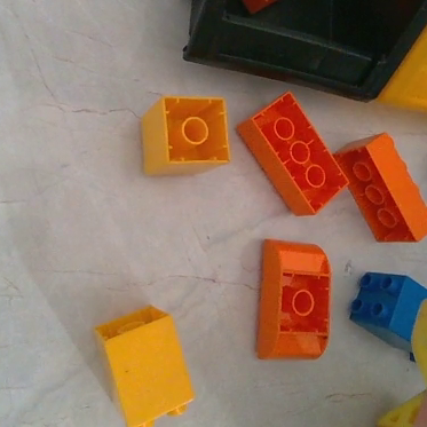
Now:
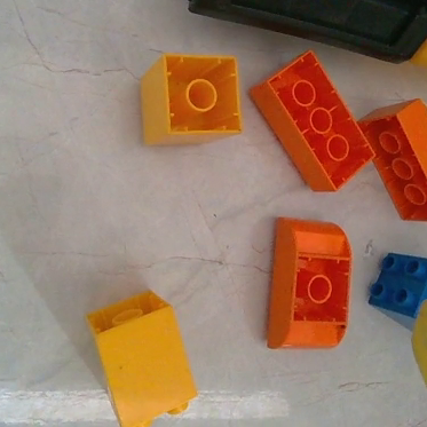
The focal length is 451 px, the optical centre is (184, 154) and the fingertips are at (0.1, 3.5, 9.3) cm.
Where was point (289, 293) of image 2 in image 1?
[275, 307]
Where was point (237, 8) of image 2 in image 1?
[225, 57]
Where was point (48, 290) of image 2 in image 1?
[60, 305]
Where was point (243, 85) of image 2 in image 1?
[231, 122]
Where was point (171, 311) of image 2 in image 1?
[170, 321]
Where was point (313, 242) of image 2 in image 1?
[295, 260]
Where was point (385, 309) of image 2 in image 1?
[364, 323]
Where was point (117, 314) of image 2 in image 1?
[121, 325]
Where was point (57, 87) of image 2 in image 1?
[69, 125]
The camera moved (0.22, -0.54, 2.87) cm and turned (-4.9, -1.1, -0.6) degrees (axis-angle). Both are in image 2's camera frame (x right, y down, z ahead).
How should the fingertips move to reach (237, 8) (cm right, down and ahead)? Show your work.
In image 1: (225, 57)
Lens distortion: small
Without the rotation = (225, 57) rotated by (4.9, 1.1, 0.6) degrees = (236, 16)
Parallax in y = 16 − 8 = 8 px, too small to triangulate
Depth by eye ≈ 19.7 cm
Right of the camera = (x − centre x) × depth ÷ focal length = (237 − 184) × 19.7 ÷ 451 = 2.3 cm
Down from the camera = (y − centre y) × depth ÷ focal length = (8 − 154) × 19.7 ÷ 451 = -6.4 cm
Offset = (right, down, depth) − fingertips = (2.3, -6.4, 19.7) − (0.1, 3.5, 9.3) = (2.2, -9.9, 10.4) cm
Would closing now pinch that exact spot? no
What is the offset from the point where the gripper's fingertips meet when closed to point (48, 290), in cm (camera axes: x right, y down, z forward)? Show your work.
In image 1: (60, 305)
Lens distortion: small
Without the rotation = (60, 305) rotated by (4.9, 1.1, 0.6) degrees = (71, 261)
Parallax in y = 261 − 290 = -29 px
Pixels from centre = 261 − 154 = 107 px
Depth = (focal length × move down − pixels from centre × move ahead) ÷ parallax = (451 × (-0.54) − 107 × 2.87) ÷ (-29) = (-243.54 − 307.09) ÷ (-29) = -550.63 ÷ (-29) = 19.0 cm
Right of the camera = (x − centre x) × depth ÷ focal length = (48 − 184) × 19.0 ÷ 451 = -5.7 cm
Down from the camera = (y − centre y) × depth ÷ focal length = (290 − 154) × 19.0 ÷ 451 = 5.7 cm
Offset = (right, down, depth) − fingertips = (-5.7, 5.7, 19.0) − (0.1, 3.5, 9.3) = (-5.8, 2.2, 9.7) cm
Would closing now pinch that exact spot? no
